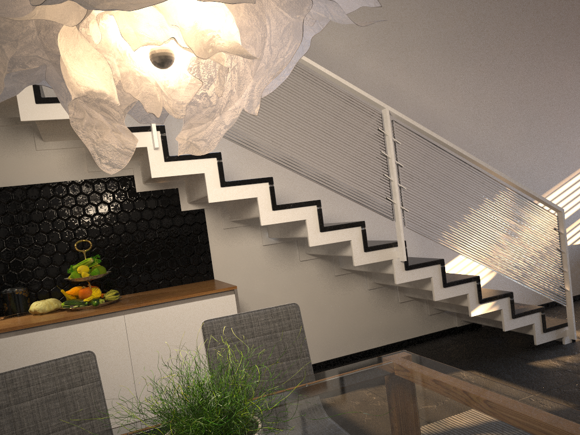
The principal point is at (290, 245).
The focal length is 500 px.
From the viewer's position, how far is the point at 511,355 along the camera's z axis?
383 centimetres

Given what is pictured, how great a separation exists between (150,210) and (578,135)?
441cm

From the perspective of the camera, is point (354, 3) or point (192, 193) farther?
point (192, 193)

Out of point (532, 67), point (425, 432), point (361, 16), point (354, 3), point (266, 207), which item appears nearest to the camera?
point (354, 3)

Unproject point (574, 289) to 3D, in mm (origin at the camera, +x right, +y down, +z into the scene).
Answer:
(2954, 458, 5216)

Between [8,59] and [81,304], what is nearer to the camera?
[8,59]

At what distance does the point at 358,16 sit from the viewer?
13.9ft

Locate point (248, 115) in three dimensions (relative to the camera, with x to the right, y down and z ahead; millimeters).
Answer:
(-236, -741, 2877)

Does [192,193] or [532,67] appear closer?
[192,193]

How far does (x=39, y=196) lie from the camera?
10.9ft

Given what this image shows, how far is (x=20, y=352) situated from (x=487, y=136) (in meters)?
4.23

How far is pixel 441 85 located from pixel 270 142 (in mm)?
2364

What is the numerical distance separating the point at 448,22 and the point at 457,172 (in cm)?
193

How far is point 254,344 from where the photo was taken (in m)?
2.08

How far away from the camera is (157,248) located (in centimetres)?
360

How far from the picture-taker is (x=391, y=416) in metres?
1.38

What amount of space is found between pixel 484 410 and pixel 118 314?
2.23m

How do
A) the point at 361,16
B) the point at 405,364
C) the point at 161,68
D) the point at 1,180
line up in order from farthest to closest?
the point at 361,16
the point at 1,180
the point at 405,364
the point at 161,68

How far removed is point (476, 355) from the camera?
13.0 ft

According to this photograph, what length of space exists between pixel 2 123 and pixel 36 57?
245 cm

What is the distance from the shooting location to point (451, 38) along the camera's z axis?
4.59 metres

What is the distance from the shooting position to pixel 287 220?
3.03m

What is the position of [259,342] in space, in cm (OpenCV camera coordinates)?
(-13, 41, 209)
